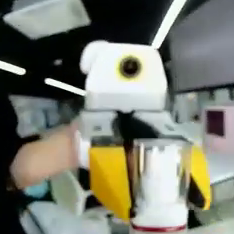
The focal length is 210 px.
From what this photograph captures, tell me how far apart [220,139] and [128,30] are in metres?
3.475

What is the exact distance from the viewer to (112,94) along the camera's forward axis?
19.8 centimetres

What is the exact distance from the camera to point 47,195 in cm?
77.5

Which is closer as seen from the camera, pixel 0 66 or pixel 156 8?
pixel 156 8

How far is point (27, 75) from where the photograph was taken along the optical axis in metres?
5.307

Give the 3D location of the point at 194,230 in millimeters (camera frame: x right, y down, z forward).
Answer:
(234, 355, 564)

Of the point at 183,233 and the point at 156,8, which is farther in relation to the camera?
the point at 156,8

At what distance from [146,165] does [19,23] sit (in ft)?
9.300

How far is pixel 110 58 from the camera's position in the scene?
0.641 ft

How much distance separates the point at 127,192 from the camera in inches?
4.13

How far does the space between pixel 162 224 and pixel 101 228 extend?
78.0cm

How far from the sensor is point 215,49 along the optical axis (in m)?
0.677

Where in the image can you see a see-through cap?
[158,166]

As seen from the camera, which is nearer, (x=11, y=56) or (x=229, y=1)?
(x=229, y=1)

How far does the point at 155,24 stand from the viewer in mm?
3616

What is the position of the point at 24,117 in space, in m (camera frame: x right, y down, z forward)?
(-2.402, -0.057, 5.140)

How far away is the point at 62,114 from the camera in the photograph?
557.8 cm

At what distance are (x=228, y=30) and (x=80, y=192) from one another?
1.515 metres
